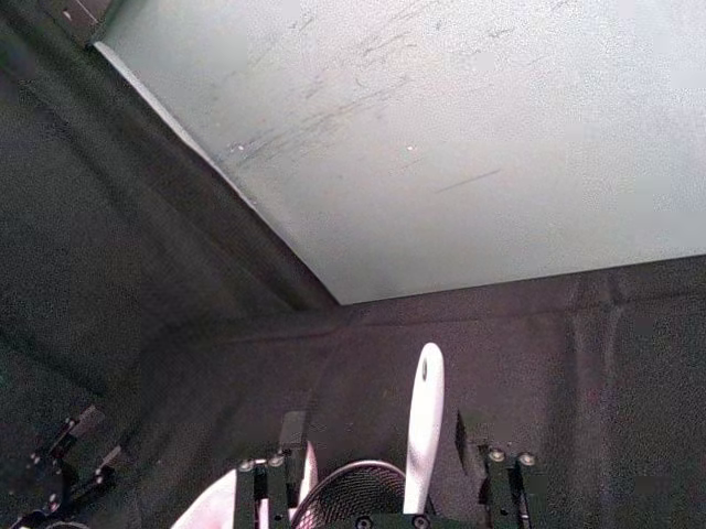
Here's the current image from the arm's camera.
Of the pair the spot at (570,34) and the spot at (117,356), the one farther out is the spot at (117,356).
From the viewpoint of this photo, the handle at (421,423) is 16.6 centimetres away.
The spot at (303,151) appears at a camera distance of 79.1 centimetres.
